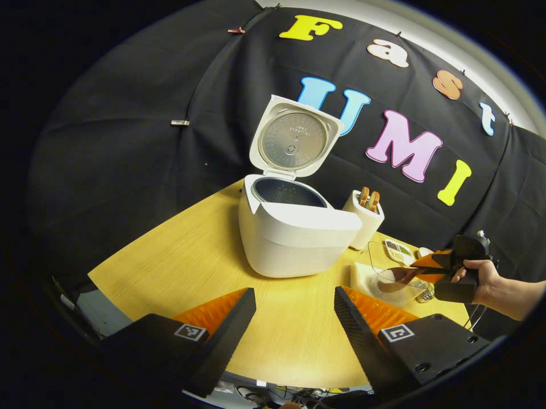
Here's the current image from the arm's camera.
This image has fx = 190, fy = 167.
Prompt: Checking: how far is the spot at (208, 247) from my camera right now?
[A] 770 mm
[B] 407 mm
[C] 1456 mm
[D] 2752 mm
Response: [B]

Prompt: What's the depth of the white rice cooker at (292, 239) in this frame?
[A] 956 mm
[B] 530 mm
[C] 294 mm
Response: [C]

Prompt: Need depth of the spot at (297, 244) from the camera.
[A] 302 mm
[B] 137 mm
[C] 203 mm
Response: [A]

Prompt: What's the depth of the spot at (259, 188) in this frame?
[A] 481 mm
[B] 76 mm
[C] 261 mm
[D] 141 mm
Response: [A]

Prompt: For this image, is the spot at (232, 82) less than 300 mm away from the camera?
[A] No
[B] Yes
Response: [A]

Prompt: Give an estimate of the distance between the spot at (208, 247) and the white rice cooker at (292, 239).
[A] 225 mm
[B] 58 mm
[C] 114 mm
Response: [A]

Prompt: How far is the spot at (334, 261) from me, looking through this camera?
[A] 382 mm
[B] 184 mm
[C] 792 mm
Response: [A]

Prompt: Which lies at a shorter distance from the camera: the spot at (224, 271) or the spot at (191, 109)?
[A] the spot at (224, 271)
[B] the spot at (191, 109)
Response: [A]

